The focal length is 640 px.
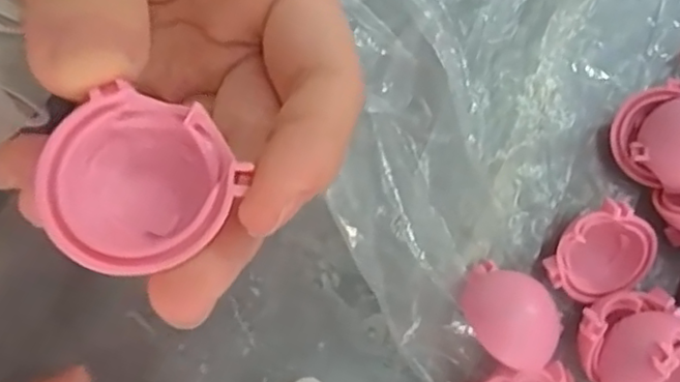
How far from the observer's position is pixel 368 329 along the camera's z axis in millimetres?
196

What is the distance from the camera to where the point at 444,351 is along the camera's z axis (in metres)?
0.187

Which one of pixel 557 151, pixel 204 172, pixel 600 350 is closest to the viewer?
pixel 204 172

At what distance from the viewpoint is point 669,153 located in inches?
6.76

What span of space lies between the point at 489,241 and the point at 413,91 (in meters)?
0.052

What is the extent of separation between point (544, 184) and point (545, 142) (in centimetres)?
1.3

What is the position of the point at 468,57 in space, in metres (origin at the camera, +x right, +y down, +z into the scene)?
(0.041, -0.042, 0.197)

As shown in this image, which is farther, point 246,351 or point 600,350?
point 246,351

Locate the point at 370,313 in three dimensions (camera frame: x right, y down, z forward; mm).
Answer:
(10, 37, 197)

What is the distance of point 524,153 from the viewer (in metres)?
0.193

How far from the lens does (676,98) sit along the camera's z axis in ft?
0.574

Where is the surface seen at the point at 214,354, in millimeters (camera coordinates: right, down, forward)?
(-36, 47, 199)

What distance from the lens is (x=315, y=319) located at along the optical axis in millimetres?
198

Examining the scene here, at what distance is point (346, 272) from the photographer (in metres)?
0.198

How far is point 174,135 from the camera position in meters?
0.117

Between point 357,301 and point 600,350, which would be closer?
point 600,350

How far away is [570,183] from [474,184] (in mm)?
31

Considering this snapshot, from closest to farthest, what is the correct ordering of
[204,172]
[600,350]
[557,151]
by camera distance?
1. [204,172]
2. [600,350]
3. [557,151]

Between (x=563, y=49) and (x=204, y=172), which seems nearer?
(x=204, y=172)

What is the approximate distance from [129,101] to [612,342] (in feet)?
0.440

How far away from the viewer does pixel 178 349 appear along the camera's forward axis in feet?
0.656

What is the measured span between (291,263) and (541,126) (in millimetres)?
88
